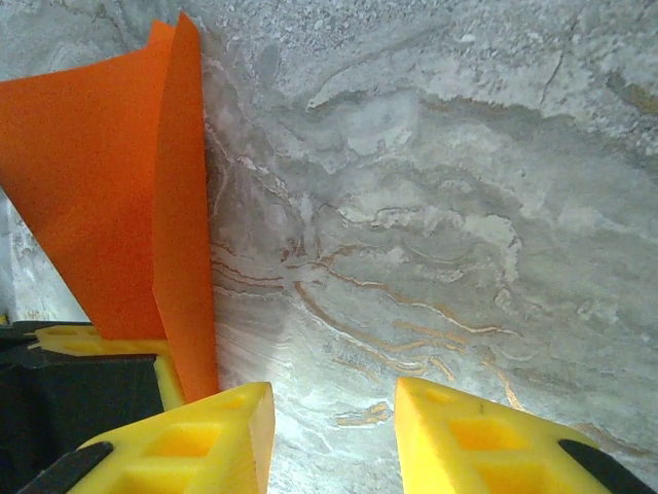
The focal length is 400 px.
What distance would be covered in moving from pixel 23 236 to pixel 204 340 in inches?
9.89

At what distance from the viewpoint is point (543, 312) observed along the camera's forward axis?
0.095m

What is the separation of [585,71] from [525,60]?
0.013 metres

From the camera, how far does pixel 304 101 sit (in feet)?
0.427

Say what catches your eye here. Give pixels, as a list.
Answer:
- plane (113, 206)

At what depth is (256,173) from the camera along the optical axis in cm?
14.8

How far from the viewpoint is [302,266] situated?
0.140 m

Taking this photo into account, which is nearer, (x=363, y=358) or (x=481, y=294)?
(x=481, y=294)

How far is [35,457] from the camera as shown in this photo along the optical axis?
0.122 m

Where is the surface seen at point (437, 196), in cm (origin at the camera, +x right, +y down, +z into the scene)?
(2.9, -1.4, 10.8)

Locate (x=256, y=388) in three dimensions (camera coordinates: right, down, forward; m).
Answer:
(-0.016, 0.030, 0.085)

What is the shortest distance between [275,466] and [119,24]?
0.214 m

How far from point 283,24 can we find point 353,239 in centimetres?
7.5

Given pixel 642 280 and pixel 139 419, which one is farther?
pixel 139 419

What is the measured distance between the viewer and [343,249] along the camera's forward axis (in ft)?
0.421

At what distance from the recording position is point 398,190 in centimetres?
11.4

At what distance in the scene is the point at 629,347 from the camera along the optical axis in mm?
86

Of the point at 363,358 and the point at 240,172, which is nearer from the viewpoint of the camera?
the point at 363,358
